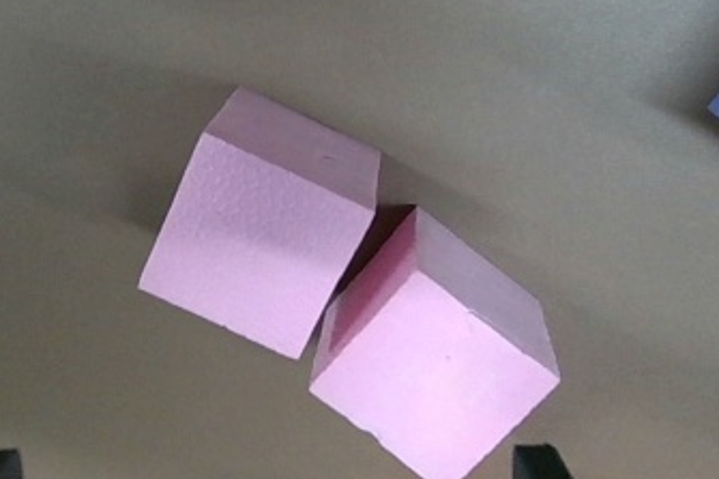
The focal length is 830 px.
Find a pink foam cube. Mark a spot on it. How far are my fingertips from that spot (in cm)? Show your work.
Where the fingertips would meet: pixel (269, 458), depth ≈ 16.4 cm
Pink foam cube: pixel (436, 357), depth ≈ 27.1 cm
Ahead = object depth − fingertip depth = 27.1 − 16.4 = 10.7 cm
Right of the fingertips ≈ 4.8 cm
Down from the fingertips ≈ 0.6 cm
Straight-line distance = √(ahead² + right² + down²) = √(10.7² + 4.8² + 0.6²) = 11.7 cm
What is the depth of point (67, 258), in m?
0.346
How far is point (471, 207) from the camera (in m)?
0.317
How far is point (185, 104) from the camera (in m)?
0.320
